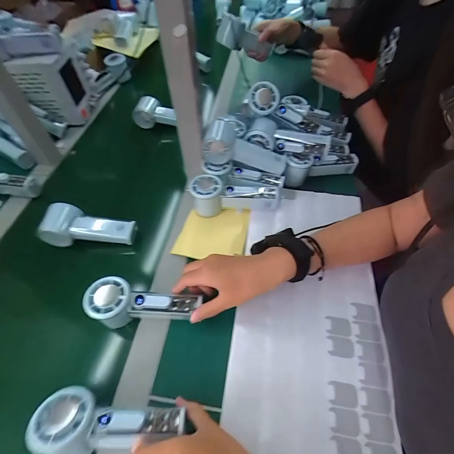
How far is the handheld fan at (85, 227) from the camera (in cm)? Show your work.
Edges: (41, 220), (132, 243)
True size ≈ 16.7 cm
Size in pixels = √((132 − 41)² + (243 − 220)²) = 94 px
Focal length ≈ 270 px
Distance = focal length × true size / size in pixels = 270 × 16.7 / 94 = 48.0 cm
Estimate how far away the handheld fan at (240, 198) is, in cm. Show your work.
Edges: (188, 189), (276, 206)
True size ≈ 16.3 cm
Size in pixels = √((276 − 188)² + (206 − 189)²) = 90 px
Distance = focal length × true size / size in pixels = 270 × 16.3 / 90 = 48.9 cm
